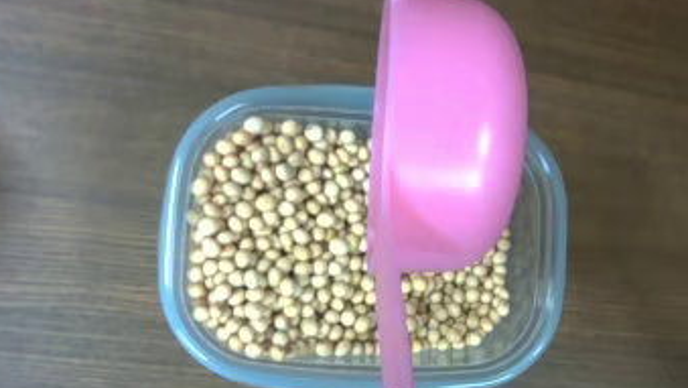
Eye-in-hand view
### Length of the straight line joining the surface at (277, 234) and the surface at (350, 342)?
5.4 centimeters

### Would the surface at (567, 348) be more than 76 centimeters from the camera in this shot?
no

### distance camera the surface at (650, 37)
35.4 centimeters

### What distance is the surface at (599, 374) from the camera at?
33.3 centimeters

